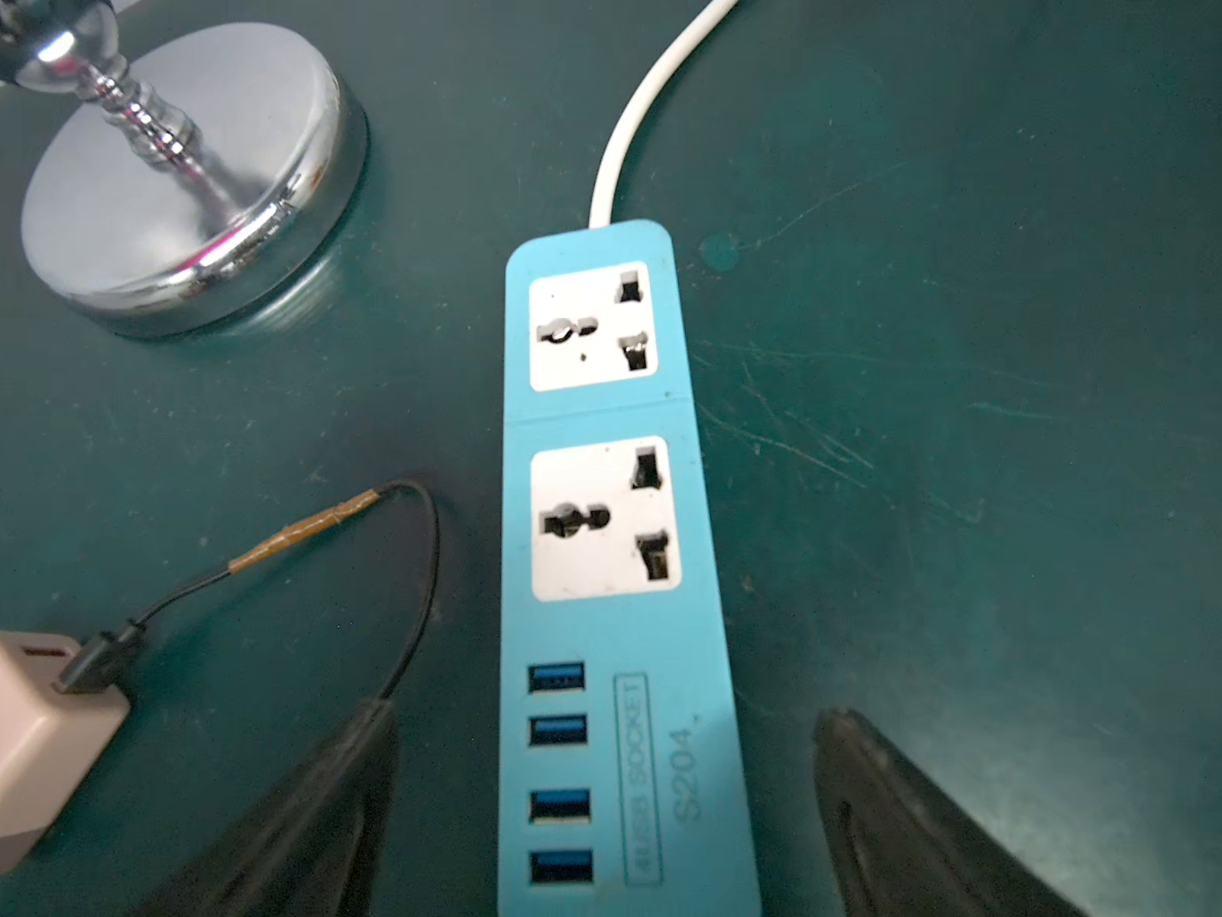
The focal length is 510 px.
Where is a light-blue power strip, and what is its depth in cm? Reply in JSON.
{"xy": [625, 819], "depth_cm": 9.3}
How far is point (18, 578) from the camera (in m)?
0.17
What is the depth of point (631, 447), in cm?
11.6
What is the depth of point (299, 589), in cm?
15.5
